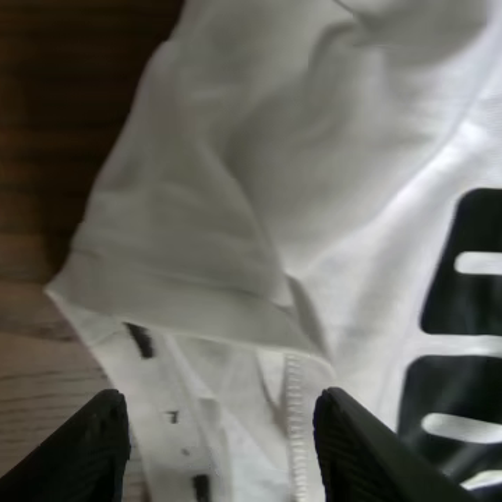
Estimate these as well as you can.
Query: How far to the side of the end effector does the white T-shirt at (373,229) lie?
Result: 1.8in to the right
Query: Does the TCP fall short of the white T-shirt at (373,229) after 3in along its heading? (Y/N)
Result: N
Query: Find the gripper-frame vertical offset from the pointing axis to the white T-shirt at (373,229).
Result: 0.7in up
